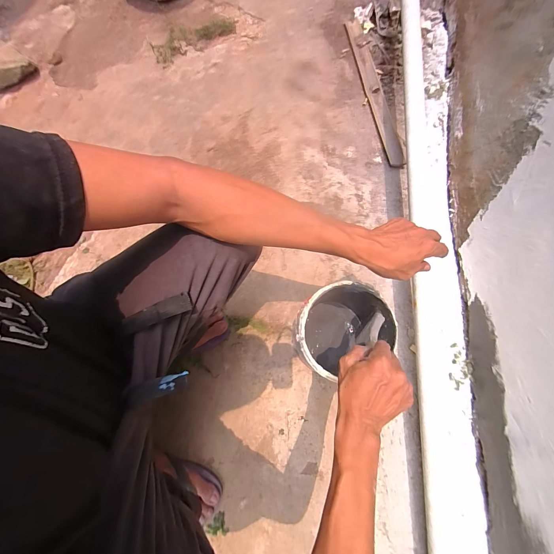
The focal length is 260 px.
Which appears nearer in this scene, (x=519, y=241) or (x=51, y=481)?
(x=51, y=481)

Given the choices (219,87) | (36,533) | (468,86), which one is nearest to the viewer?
(36,533)

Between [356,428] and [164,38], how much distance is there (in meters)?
1.22

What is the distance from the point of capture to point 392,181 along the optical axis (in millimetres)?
753

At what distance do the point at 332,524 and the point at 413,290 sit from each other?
1.443 ft

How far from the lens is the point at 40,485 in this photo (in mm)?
183

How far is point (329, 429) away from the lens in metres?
0.56

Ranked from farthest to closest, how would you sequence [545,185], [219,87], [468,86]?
[219,87], [468,86], [545,185]

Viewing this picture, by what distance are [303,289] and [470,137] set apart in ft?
1.89

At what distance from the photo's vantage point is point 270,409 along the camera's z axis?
0.58 metres

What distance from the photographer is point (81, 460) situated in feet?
0.75

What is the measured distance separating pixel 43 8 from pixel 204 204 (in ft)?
4.36

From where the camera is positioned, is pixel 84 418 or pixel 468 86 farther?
pixel 468 86

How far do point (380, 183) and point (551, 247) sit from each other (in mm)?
424

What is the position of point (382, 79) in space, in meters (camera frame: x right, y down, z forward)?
(0.339, -0.636, 0.832)

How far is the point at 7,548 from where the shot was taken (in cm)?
14.9

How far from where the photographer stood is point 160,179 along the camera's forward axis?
9.91 inches

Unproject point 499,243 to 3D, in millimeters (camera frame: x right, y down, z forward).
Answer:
(454, -69, 527)

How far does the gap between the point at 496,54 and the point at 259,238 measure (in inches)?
29.55

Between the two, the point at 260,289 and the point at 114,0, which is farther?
the point at 114,0

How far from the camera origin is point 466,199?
2.119 feet

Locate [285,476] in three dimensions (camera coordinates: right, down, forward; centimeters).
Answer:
(1.8, 41.4, 53.8)

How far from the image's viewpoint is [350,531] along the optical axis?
248mm
